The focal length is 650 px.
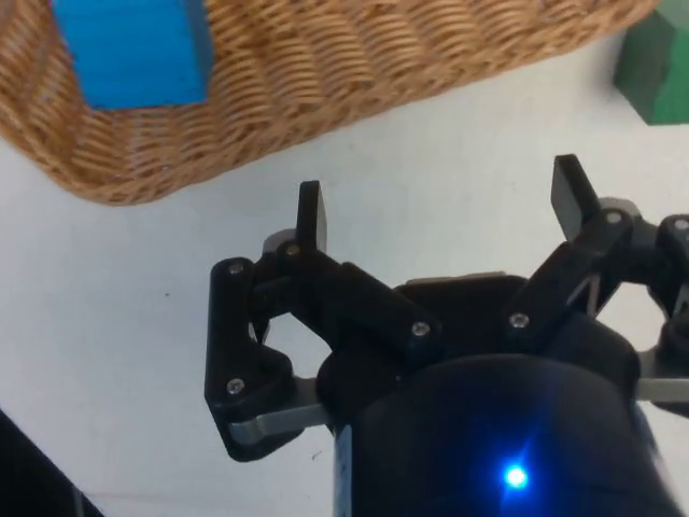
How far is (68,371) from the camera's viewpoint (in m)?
0.50

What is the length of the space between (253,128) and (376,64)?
0.211ft

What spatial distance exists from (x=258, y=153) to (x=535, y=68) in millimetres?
156

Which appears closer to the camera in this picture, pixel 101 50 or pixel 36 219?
pixel 101 50

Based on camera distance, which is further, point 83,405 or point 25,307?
point 83,405

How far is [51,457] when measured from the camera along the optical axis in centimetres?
57.0

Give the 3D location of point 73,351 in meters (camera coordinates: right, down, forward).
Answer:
(-0.199, 0.059, 0.482)

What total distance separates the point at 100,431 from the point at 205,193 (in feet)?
0.87

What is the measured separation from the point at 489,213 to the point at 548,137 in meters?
0.06

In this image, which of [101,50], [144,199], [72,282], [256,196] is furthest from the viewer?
[72,282]

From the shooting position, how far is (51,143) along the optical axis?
1.004 ft

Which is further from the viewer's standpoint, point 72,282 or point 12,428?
point 12,428

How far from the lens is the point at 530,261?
44.0 cm

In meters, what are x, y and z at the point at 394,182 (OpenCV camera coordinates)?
(0.029, -0.053, 0.394)

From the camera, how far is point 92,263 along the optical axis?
1.402ft

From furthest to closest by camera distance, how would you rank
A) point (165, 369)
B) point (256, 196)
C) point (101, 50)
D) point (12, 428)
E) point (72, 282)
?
point (12, 428)
point (165, 369)
point (72, 282)
point (256, 196)
point (101, 50)

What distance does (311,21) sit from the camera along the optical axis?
12.39 inches

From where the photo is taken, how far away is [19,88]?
294 mm

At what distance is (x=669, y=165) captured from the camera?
0.39 meters

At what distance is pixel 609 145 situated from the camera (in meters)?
0.38

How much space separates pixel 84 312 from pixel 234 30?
9.40 inches

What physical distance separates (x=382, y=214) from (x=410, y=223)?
0.02 m

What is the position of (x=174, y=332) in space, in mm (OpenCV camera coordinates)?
(-124, 45, 473)
